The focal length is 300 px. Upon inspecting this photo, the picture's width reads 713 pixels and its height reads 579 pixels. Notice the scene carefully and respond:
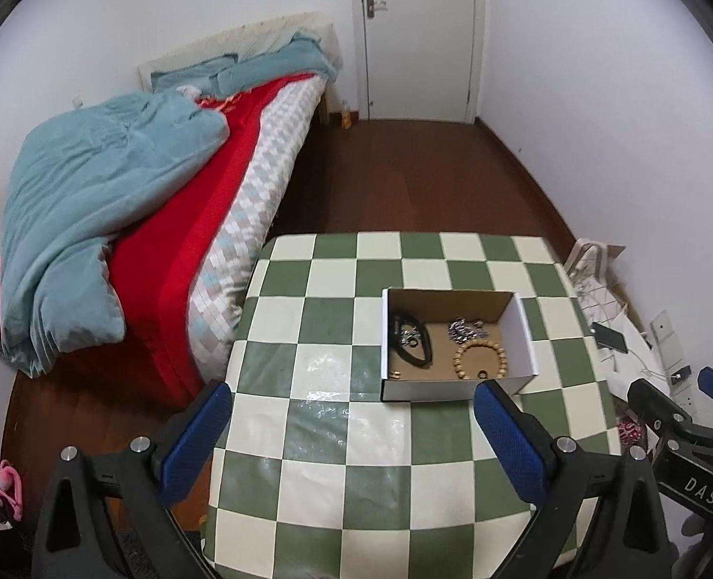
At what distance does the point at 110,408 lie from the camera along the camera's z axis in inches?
27.95

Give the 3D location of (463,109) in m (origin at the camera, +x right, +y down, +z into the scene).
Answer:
(0.843, -1.422, 1.904)

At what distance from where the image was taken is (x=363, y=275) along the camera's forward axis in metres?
0.46

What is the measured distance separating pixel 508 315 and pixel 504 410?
318mm

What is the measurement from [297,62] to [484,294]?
1.79 m

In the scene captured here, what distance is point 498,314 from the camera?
1.252 ft

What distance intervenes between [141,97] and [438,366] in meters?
1.48

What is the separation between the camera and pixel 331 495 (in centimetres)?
26.9

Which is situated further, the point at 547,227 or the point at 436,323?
the point at 547,227

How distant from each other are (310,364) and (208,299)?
202mm

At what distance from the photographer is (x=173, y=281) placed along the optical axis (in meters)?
0.41

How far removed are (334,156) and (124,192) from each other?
53.31 inches

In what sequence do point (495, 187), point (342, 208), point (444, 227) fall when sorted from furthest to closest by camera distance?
1. point (495, 187)
2. point (342, 208)
3. point (444, 227)

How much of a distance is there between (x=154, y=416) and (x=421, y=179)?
155.3 cm

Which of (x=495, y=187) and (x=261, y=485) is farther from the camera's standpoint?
(x=495, y=187)

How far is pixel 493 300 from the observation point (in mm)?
361

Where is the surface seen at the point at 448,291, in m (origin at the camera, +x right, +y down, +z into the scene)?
(0.114, 0.003, 0.354)

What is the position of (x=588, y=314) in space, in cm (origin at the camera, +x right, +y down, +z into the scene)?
(66.6, 6.6, 65.4)

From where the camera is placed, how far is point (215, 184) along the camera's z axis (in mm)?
596

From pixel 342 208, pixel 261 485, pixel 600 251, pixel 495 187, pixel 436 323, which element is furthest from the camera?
pixel 495 187

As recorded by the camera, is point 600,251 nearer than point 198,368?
No

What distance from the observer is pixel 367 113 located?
1995 millimetres

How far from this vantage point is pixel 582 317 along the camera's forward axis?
391mm
